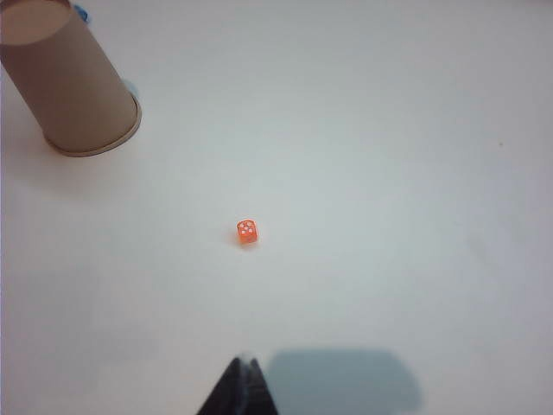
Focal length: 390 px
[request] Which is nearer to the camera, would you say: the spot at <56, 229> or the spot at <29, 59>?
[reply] The spot at <29, 59> is nearer the lens.
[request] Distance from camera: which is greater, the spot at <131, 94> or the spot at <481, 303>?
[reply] The farther one is the spot at <131, 94>.
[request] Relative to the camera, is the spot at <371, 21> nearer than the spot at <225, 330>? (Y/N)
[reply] N.
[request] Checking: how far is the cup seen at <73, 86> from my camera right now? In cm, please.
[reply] About 25.9 cm.
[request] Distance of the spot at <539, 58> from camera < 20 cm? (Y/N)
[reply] N.
